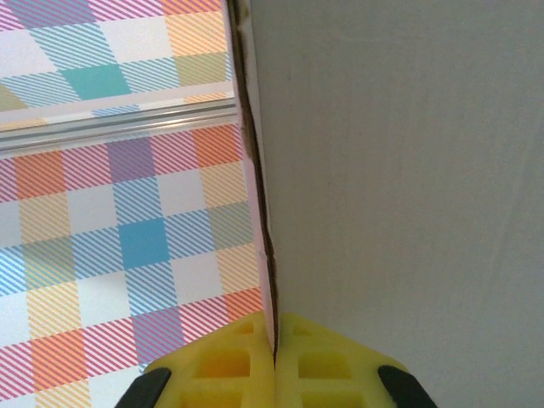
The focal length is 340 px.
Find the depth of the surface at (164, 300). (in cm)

It's 63.4 centimetres away.

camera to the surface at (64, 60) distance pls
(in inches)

The surface at (64, 60) sits about 19.6 inches away.

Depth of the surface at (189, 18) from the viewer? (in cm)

Close to 47.1 centimetres.

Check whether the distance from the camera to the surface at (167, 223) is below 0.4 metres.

No

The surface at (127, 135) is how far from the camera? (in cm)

That's 69.0 centimetres.

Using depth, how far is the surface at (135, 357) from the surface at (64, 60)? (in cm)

About 51.2 centimetres, straight-line.

